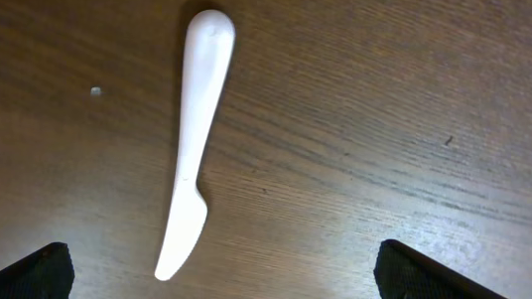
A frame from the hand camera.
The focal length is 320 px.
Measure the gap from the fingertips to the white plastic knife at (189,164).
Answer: around 90 millimetres
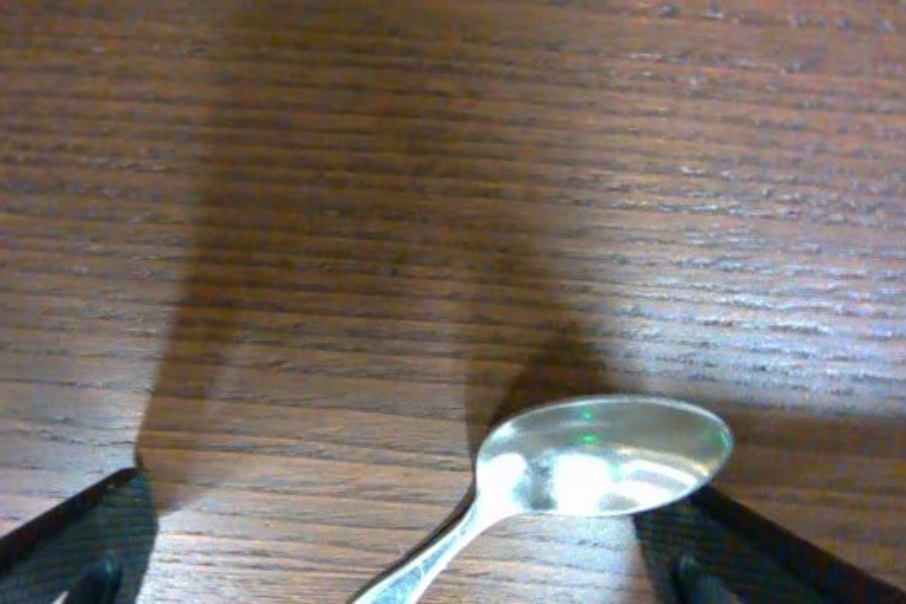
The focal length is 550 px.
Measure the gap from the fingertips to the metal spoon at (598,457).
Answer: around 35 millimetres
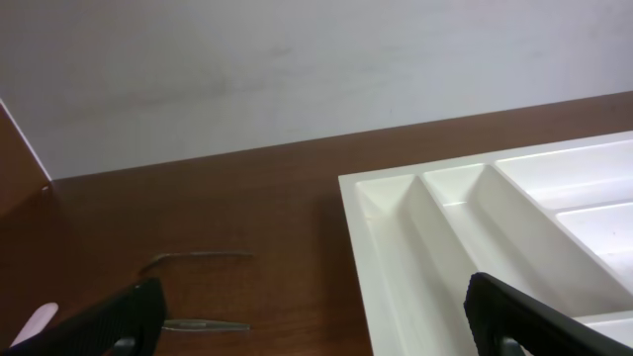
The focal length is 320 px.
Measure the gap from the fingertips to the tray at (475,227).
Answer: around 326 millimetres
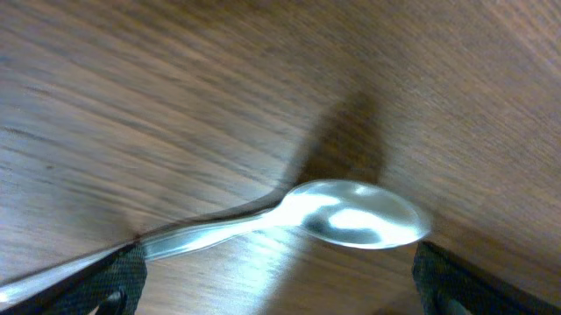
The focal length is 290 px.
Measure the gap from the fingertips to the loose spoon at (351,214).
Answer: around 29 millimetres
